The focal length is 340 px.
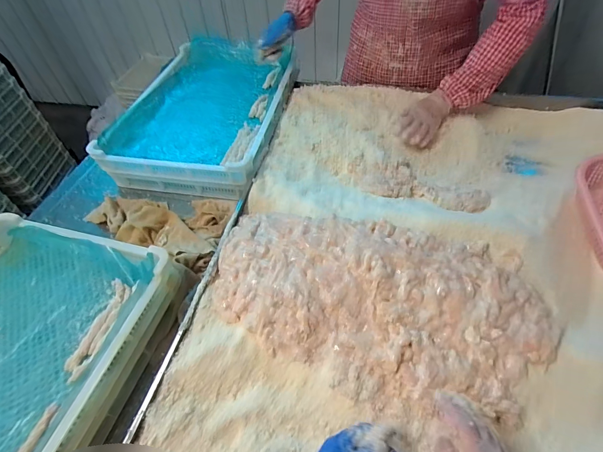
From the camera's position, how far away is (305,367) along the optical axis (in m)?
0.50

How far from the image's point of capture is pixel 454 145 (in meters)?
0.88

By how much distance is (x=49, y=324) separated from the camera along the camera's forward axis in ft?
1.84

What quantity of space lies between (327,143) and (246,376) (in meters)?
0.57

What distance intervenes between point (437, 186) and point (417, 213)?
19.2 centimetres

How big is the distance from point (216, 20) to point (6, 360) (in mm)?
2057

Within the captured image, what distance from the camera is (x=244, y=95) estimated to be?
3.222ft

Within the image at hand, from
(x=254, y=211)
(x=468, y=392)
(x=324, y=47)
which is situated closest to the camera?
(x=468, y=392)

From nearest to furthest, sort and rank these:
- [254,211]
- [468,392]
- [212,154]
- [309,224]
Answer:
[468,392]
[309,224]
[254,211]
[212,154]

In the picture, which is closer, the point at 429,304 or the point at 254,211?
the point at 429,304

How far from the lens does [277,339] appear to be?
0.51m

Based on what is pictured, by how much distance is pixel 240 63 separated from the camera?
1.10m

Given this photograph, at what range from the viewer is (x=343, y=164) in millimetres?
813

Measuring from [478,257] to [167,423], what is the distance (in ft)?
1.79

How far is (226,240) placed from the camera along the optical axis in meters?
0.64

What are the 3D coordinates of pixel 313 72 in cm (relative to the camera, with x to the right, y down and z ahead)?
(7.4, -96.1, 210.7)

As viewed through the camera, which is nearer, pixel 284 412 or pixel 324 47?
pixel 284 412

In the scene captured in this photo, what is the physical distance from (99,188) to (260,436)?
733 mm

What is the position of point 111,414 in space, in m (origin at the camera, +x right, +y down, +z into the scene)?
(-0.289, 0.288, 0.511)

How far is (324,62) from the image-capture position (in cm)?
204.7

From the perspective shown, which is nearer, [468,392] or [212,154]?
[468,392]

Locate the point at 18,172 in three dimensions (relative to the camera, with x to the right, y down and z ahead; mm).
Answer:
(-1314, -250, 1563)

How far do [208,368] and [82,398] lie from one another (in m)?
0.17
